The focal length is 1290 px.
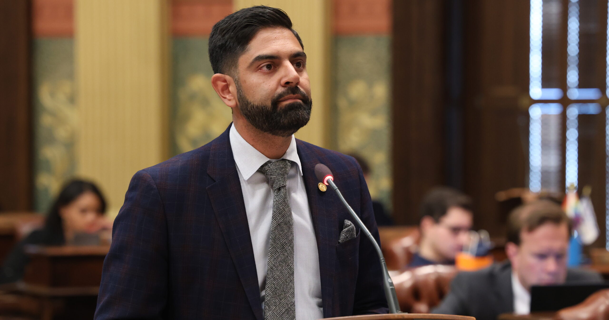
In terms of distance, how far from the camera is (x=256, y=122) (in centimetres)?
284

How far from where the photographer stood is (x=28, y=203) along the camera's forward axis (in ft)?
39.2

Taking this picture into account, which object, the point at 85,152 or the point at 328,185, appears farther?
the point at 85,152

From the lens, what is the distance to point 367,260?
124 inches

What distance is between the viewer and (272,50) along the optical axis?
282 cm

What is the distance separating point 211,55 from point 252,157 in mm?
267

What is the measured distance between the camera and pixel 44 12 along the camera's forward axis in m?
12.0

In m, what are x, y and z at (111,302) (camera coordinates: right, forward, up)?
(-0.39, 2.61, -0.29)

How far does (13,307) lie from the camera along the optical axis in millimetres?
8328

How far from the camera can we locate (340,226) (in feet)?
9.87

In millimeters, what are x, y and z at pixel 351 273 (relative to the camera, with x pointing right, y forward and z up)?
(107, 2971, -262)

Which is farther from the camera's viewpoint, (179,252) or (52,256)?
(52,256)

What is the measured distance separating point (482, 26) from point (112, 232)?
376 inches

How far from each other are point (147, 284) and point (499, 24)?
31.6 feet

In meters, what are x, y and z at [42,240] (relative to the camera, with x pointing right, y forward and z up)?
(-1.86, 9.17, -0.57)

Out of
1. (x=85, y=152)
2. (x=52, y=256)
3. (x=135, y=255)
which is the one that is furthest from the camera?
(x=85, y=152)

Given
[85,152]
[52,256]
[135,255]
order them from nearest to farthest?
1. [135,255]
2. [52,256]
3. [85,152]

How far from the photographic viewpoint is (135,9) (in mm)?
11469

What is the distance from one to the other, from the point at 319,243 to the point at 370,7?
926 centimetres

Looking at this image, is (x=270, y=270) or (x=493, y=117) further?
(x=493, y=117)

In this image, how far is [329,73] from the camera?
11906 mm

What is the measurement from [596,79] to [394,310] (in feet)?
31.9

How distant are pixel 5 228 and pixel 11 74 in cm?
181
